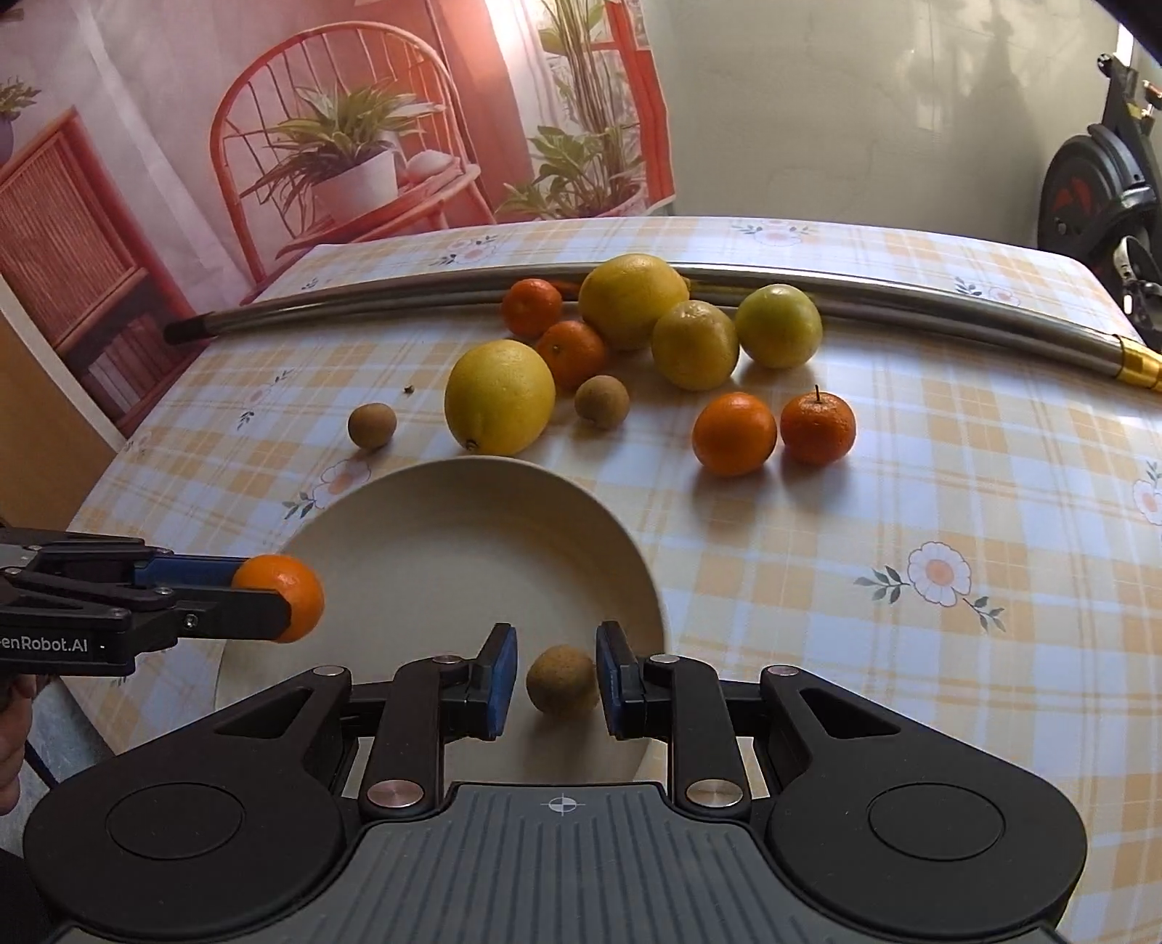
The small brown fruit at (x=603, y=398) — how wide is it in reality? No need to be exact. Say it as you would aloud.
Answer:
three centimetres
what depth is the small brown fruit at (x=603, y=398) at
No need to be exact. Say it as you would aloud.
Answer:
twenty-seven centimetres
